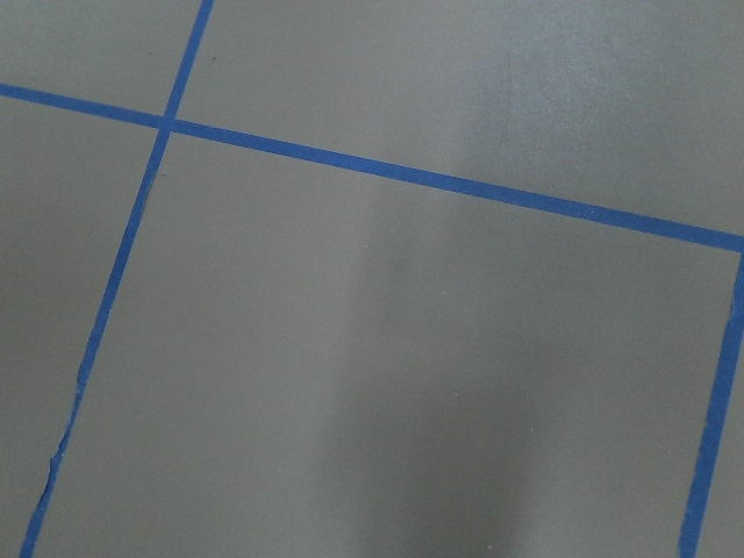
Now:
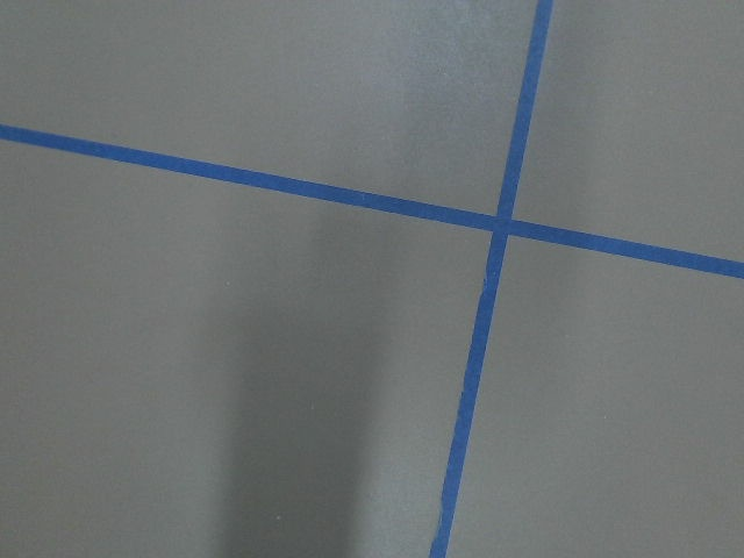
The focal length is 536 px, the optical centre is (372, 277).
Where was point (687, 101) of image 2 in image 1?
out of view
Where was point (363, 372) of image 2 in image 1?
[587, 397]
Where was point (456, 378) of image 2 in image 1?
[694, 412]
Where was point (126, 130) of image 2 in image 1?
[347, 138]
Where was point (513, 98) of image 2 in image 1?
out of view
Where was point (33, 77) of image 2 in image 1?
[261, 86]
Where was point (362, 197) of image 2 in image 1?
[590, 210]
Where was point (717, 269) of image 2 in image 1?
out of view
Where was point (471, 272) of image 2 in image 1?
[713, 296]
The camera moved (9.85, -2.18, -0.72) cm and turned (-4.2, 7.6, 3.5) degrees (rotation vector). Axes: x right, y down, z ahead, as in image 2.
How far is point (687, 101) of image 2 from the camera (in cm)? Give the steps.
Same point in image 1: out of view, so can't triangulate
Depth by eye ~ 36.4 cm
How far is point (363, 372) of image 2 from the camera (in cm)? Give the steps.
Same point in image 1: (587, 397)
Lens distortion: small
Without the rotation = (587, 397) rotated by (4.2, -7.6, -3.5) degrees = (511, 342)
Parallax in x = 511 - 363 = 148 px
Pixels from centre = 511 - 372 = 139 px
Depth = (focal length * move right - pixels from centre * move ahead) / parallax = (536 * 9.85 - 139 * (-0.72)) / 148 = (5279.6 - (-100.08)) / 148 = 5379.68 / 148 = 36.3 cm
